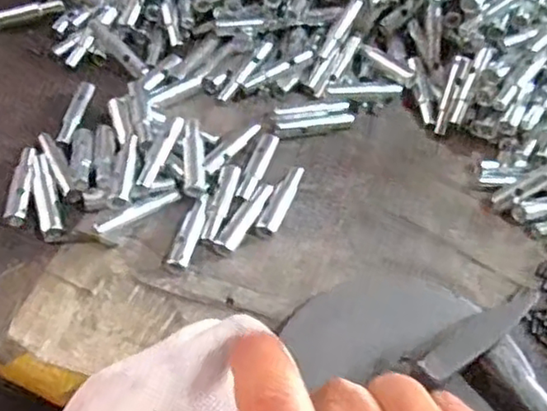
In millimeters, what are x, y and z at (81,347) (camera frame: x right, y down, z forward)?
(-92, 68, 303)

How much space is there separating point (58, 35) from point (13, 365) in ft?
0.774

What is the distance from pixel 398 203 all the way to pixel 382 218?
0.016 metres

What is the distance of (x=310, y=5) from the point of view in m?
0.429

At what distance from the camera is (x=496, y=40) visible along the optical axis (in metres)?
0.395

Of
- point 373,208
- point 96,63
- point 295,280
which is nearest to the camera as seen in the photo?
point 295,280

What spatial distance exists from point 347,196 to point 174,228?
10.4 cm

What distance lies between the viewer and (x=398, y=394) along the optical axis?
20.9cm

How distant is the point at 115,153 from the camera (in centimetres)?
36.5

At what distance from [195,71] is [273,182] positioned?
0.108 metres

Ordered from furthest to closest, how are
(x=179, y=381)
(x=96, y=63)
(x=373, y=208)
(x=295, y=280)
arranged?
(x=96, y=63) > (x=373, y=208) > (x=295, y=280) > (x=179, y=381)

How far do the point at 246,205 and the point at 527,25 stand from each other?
0.210 metres

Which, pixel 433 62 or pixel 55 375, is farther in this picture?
pixel 433 62

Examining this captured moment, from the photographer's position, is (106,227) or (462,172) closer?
(106,227)

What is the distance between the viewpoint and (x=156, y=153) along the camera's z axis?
0.359 m

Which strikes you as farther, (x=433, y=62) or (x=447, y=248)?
(x=433, y=62)

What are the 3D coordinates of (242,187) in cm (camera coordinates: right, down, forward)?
(-1.8, -1.0, 36.3)

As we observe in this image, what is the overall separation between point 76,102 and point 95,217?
8.7 cm

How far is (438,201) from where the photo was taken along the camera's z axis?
37.8cm

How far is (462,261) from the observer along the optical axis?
0.352 meters

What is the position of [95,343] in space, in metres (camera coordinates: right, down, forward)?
(-0.086, 0.067, 0.305)

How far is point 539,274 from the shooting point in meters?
0.348

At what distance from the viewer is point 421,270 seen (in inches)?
13.63
